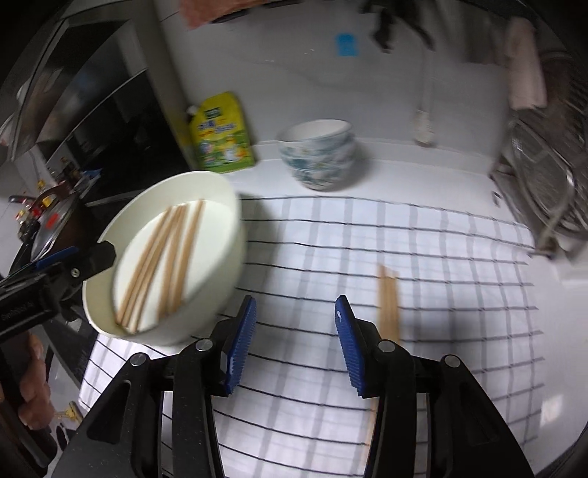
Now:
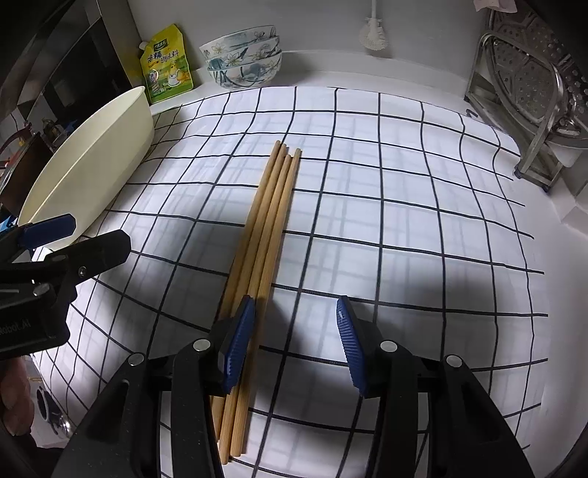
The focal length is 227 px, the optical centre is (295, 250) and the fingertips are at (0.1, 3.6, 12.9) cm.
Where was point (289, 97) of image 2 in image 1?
[374, 210]
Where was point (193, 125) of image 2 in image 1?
[287, 228]
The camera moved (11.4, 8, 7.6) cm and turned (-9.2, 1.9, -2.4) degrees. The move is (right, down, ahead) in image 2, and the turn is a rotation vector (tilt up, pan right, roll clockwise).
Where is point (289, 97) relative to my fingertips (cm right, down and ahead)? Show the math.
In image 1: (374, 210)
Lens distortion: too large to triangulate
Depth by eye ≈ 21.7 cm
Right of the camera ≈ -0.7 cm
Down from the camera ≈ -17.6 cm
Offset = (right, down, depth) − fingertips = (-0.7, -17.6, 21.7) − (0.1, 3.6, 12.9) = (-0.8, -21.2, 8.8) cm
Between the fingers? no
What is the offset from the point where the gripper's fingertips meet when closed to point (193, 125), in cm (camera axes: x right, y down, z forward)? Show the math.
In image 1: (287, 228)
Lens distortion: too large to triangulate
Depth by eye ≈ 24.1 cm
Right of the camera ≈ -13.3 cm
Down from the camera ≈ -16.4 cm
Offset = (right, down, depth) − fingertips = (-13.3, -16.4, 24.1) − (0.1, 3.6, 12.9) = (-13.4, -20.0, 11.2) cm
Between the fingers? no
